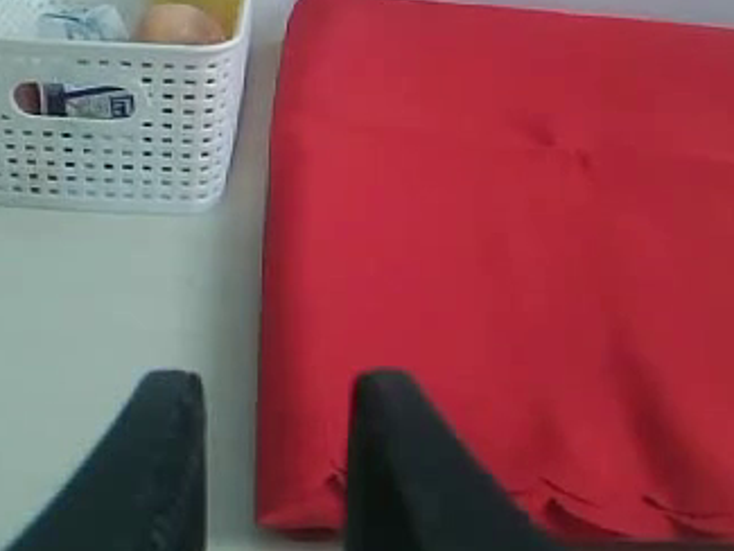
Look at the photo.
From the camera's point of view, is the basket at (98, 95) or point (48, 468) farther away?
The basket at (98, 95).
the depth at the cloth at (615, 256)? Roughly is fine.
49 cm.
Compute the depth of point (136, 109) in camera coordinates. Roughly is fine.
48 cm.
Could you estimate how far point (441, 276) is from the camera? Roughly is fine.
47 cm.
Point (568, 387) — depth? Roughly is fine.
42 cm.
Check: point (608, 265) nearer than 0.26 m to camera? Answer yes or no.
No.
